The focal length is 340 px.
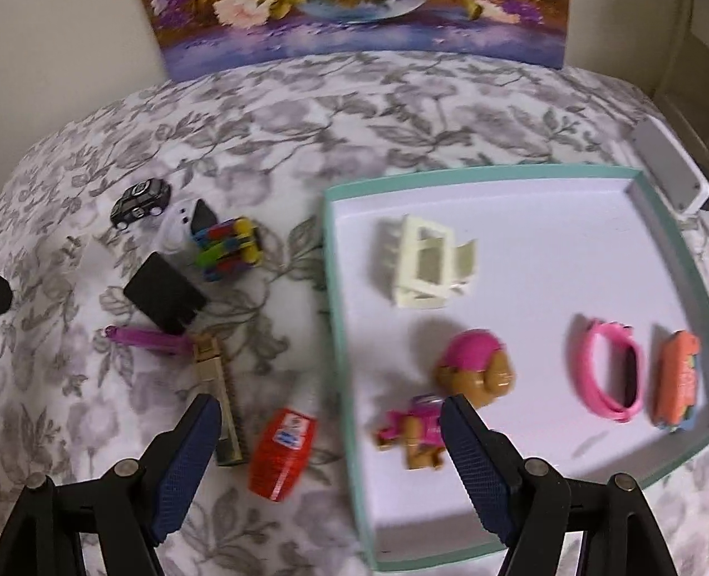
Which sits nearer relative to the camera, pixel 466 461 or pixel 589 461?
pixel 466 461

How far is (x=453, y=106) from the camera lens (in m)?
0.304

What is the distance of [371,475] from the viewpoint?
0.166 metres

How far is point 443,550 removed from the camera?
14.2cm

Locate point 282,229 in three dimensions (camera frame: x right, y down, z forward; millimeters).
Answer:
(-53, -44, 250)

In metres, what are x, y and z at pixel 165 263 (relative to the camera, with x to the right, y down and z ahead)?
(-0.133, -0.019, 0.215)

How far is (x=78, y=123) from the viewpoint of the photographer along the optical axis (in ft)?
1.474

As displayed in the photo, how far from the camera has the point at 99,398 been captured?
0.199 meters

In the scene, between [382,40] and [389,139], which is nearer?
[389,139]

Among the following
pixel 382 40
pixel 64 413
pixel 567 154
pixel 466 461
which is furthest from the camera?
pixel 382 40

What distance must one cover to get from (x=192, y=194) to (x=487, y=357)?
0.907 ft

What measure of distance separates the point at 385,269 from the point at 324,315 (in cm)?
5.0

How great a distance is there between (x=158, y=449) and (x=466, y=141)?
0.310 m

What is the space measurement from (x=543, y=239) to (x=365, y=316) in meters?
0.144

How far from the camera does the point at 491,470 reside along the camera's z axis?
0.234ft

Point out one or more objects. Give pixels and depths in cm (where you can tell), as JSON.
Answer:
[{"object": "teal tray", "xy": [664, 216]}, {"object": "red glue bottle", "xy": [282, 452], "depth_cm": 16.1}, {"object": "cream hair clip", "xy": [427, 266], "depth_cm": 19.5}]

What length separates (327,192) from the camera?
0.726ft

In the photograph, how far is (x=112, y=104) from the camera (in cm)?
44.7
